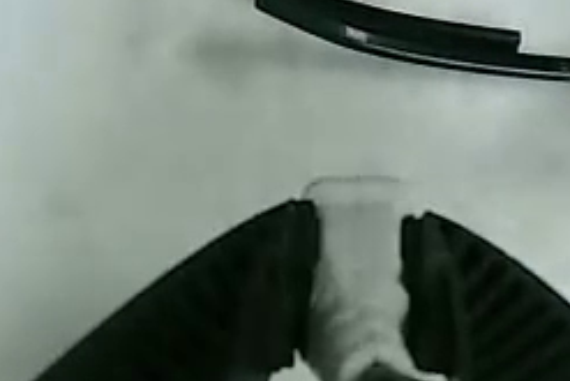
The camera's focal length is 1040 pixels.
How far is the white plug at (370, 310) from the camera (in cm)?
13.1
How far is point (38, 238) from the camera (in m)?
0.20
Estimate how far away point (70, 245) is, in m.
0.20
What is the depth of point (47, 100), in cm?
21.4
